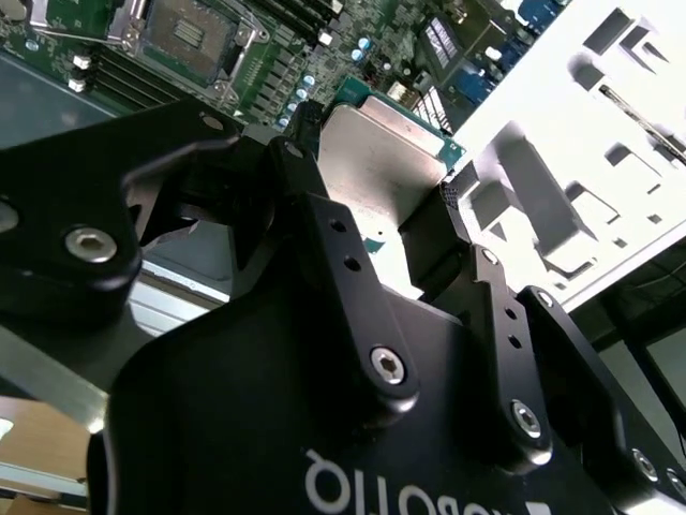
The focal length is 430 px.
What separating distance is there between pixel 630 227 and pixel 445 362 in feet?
1.53

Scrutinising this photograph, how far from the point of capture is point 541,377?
115 millimetres

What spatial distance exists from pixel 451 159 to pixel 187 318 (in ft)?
1.50

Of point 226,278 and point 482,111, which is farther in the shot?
point 226,278

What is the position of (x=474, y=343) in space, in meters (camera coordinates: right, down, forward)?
(0.030, 0.020, 0.097)

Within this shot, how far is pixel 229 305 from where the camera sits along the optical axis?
75mm

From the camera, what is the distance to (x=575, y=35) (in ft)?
0.57

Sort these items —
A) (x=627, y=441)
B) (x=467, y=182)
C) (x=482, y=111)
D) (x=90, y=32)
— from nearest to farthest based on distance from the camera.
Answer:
(x=627, y=441), (x=482, y=111), (x=90, y=32), (x=467, y=182)

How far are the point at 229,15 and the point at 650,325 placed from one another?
5.363ft

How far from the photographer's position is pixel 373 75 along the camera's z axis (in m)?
0.32

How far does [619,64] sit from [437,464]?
37.7 centimetres

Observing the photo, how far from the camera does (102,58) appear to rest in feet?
1.06

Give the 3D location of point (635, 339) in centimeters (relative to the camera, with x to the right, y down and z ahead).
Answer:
(100.8, 28.6, 143.8)

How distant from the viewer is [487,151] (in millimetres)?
385

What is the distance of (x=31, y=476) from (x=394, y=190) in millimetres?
1558

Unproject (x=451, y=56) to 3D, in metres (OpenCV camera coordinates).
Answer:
(0.062, -0.111, 0.235)

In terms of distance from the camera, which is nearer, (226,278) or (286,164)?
(286,164)

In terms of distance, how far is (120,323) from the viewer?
0.223 feet

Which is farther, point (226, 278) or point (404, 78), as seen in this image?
point (226, 278)

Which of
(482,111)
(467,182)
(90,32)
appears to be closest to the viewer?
(482,111)

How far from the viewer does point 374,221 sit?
16.6 cm

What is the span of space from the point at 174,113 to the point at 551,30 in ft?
0.52

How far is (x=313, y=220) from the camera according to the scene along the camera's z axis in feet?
0.29
